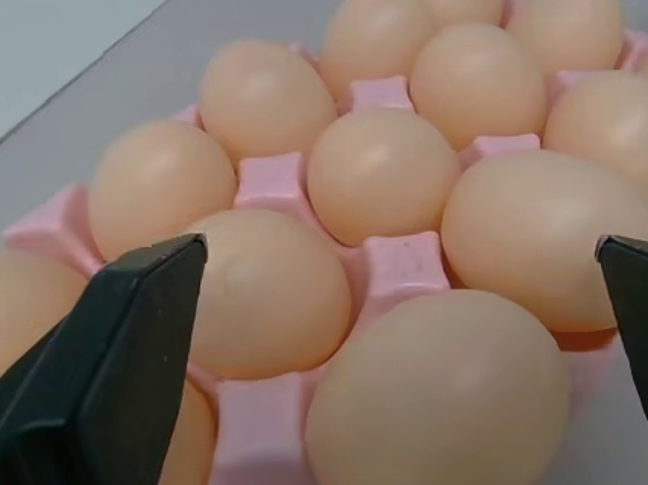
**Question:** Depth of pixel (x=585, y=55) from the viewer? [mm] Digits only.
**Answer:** 182

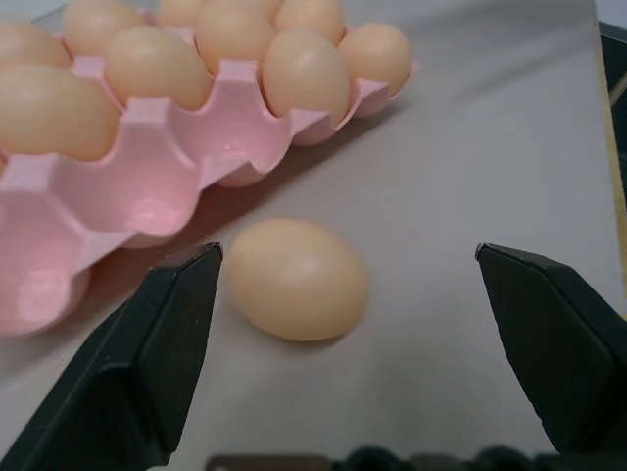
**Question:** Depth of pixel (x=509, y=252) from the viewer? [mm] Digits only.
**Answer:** 92

